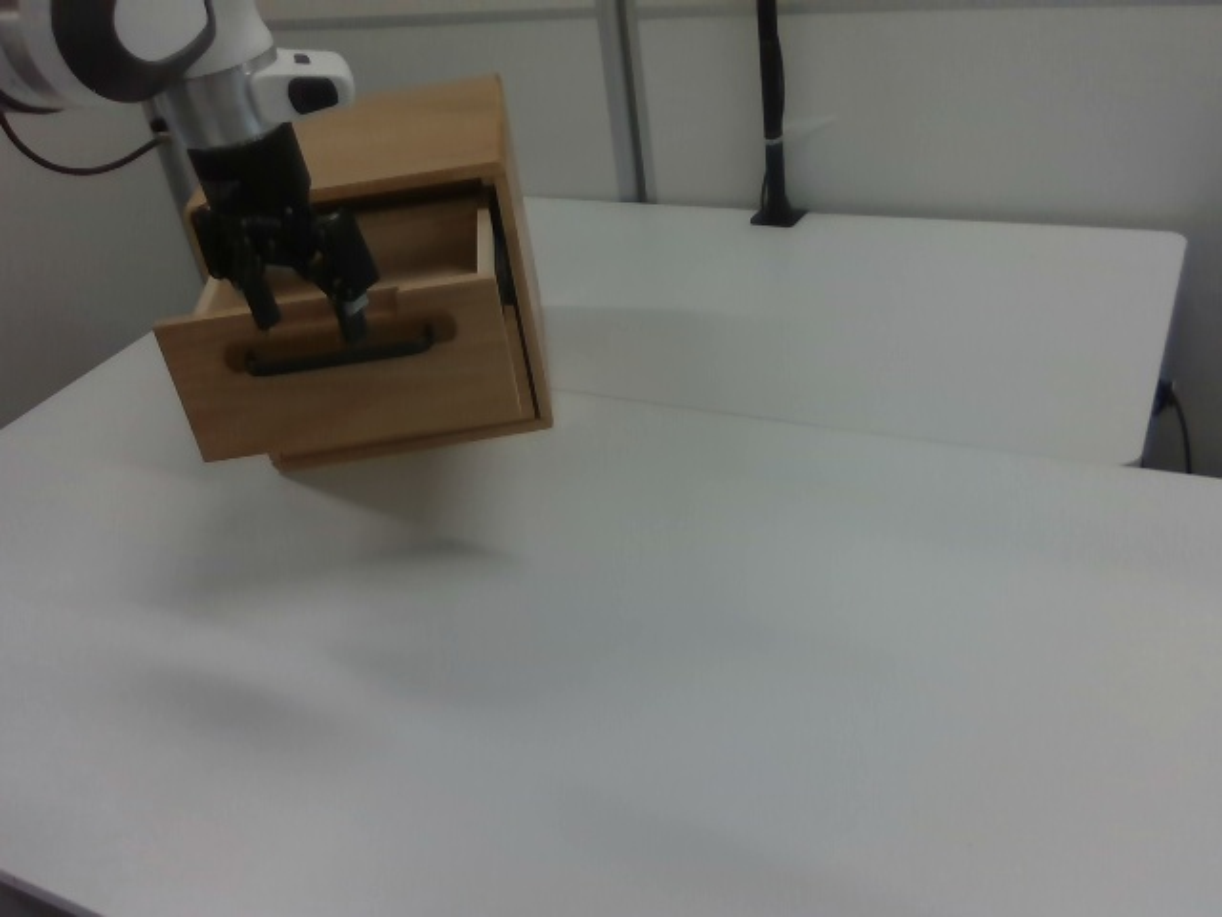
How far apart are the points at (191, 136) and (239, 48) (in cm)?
6.8
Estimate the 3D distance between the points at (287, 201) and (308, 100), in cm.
7.4
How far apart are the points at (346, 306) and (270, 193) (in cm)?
9.9
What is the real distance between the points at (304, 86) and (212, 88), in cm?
6.0
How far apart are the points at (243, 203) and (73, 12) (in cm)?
18.5
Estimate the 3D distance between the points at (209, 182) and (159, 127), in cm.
4.8
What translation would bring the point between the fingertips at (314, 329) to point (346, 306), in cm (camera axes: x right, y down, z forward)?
3.7, -1.2, -4.8
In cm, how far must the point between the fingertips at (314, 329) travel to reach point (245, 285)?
6.2
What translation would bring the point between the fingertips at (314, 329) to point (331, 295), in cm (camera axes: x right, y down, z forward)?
2.7, -1.9, -5.6
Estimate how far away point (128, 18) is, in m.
0.66
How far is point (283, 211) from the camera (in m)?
0.83
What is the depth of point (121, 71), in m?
0.67
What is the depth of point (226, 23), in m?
0.75
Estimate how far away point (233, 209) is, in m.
0.81
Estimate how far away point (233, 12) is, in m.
0.75
